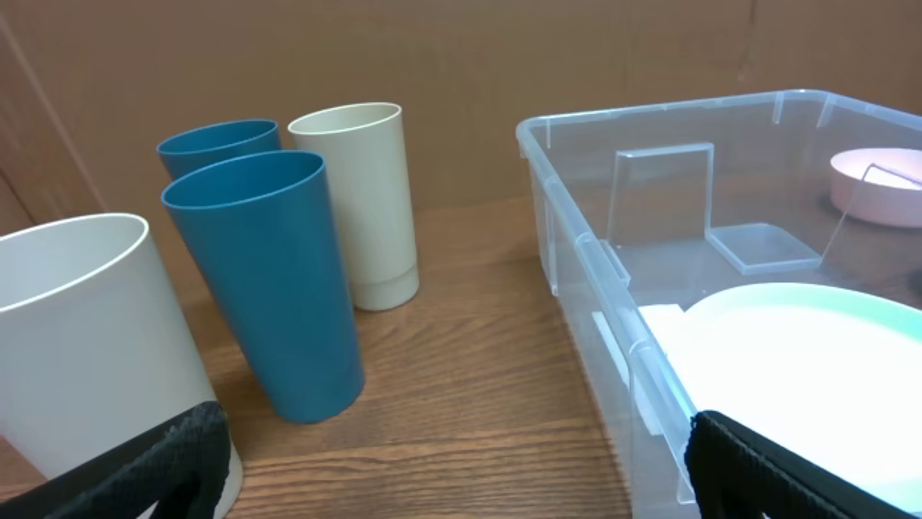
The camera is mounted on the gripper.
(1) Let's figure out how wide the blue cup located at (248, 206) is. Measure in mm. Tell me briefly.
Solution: The blue cup located at (248, 206) measures 75 millimetres across.
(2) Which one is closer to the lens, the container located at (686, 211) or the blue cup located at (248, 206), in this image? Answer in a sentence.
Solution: When the container located at (686, 211) and the blue cup located at (248, 206) are compared by distance to the camera, the closer is the blue cup.
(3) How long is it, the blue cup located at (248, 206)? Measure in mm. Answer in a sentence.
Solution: End to end, the blue cup located at (248, 206) spans about 180 millimetres.
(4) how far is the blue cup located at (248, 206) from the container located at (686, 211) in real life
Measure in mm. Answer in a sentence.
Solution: The segment joining the container located at (686, 211) and the blue cup located at (248, 206) has a length of 403 millimetres.
